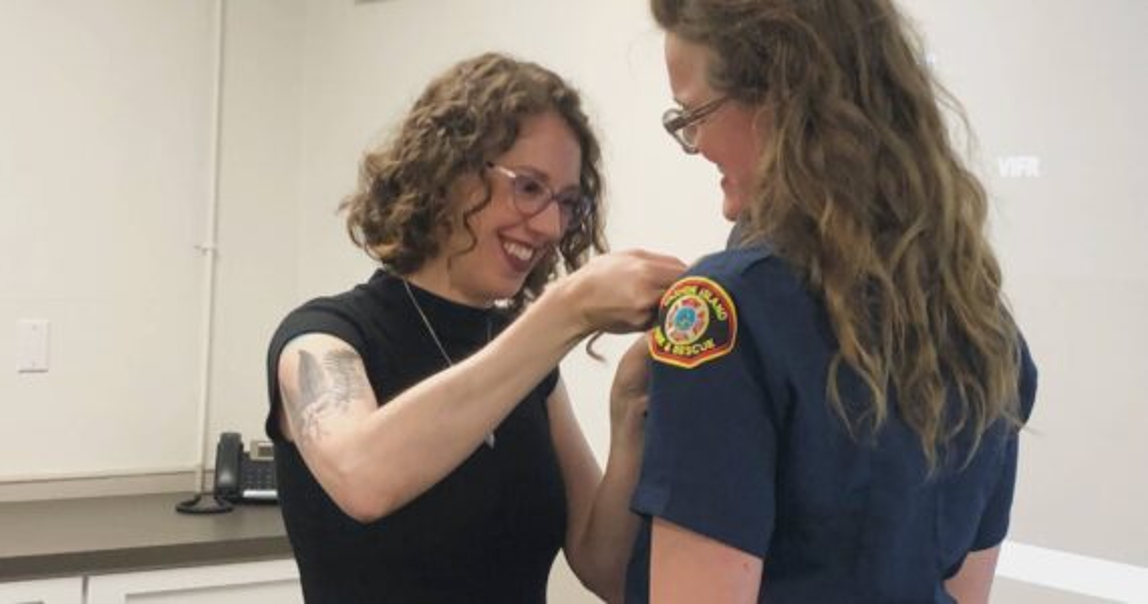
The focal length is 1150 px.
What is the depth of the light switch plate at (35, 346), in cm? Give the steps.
Edges: (32, 318), (32, 373)
Physical span across the line of sight ~ 13.4 cm
Span in pixels = 373 - 318 = 55 px
Depth = focal length * physical span / span in pixels = 1150 * 13.4 / 55 = 280.2 cm
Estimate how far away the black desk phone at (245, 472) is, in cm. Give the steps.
Edges: (235, 431), (235, 503)
Physical span across the line of sight ~ 18.0 cm
Span in pixels = 503 - 431 = 72 px
Depth = focal length * physical span / span in pixels = 1150 * 18.0 / 72 = 287.5 cm
